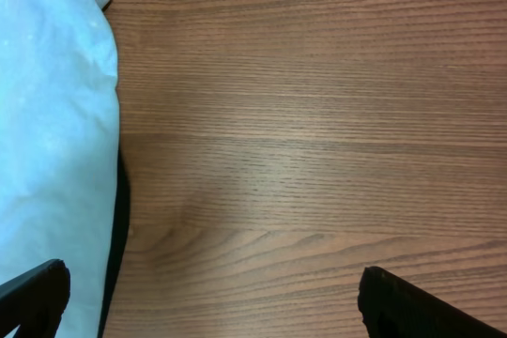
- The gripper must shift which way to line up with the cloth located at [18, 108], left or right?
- The cloth? left.
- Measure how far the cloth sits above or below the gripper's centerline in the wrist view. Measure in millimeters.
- Move 4 mm up.
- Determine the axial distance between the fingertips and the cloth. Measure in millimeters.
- Roughly 188 mm.
